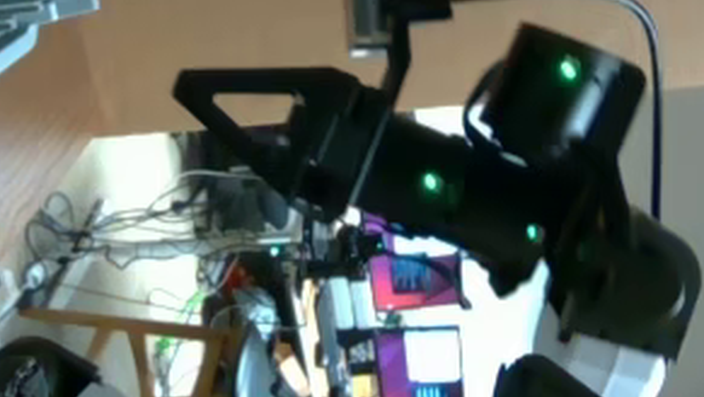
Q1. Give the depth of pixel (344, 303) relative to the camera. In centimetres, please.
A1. 280.2 centimetres

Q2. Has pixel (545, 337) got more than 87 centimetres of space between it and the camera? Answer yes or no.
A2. No

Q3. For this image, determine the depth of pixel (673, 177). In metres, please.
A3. 3.702 metres

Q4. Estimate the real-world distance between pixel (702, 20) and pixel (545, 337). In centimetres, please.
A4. 59.8 centimetres

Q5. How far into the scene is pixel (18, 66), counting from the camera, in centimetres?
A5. 76.2 centimetres

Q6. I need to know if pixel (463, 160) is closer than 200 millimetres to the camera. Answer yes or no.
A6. No

